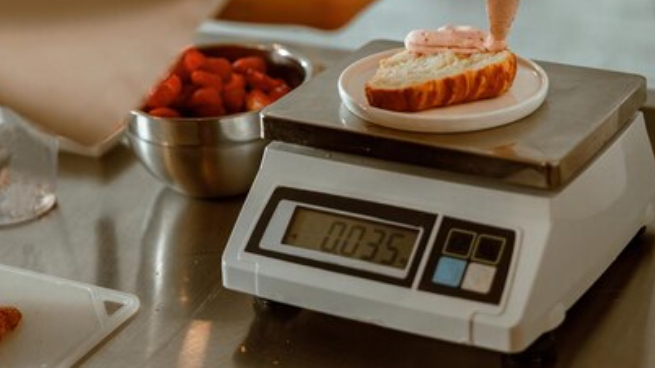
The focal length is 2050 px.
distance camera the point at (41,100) 1.19 m.
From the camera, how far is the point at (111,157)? 1.89 m.
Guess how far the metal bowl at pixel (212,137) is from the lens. 1.72 m.
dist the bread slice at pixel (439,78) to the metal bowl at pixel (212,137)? 0.25 m.
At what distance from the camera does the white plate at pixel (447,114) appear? 1.54 m.
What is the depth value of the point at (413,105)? 1.55 m.
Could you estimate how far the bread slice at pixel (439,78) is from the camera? 1.56 m.
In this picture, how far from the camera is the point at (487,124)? 1.54 m.
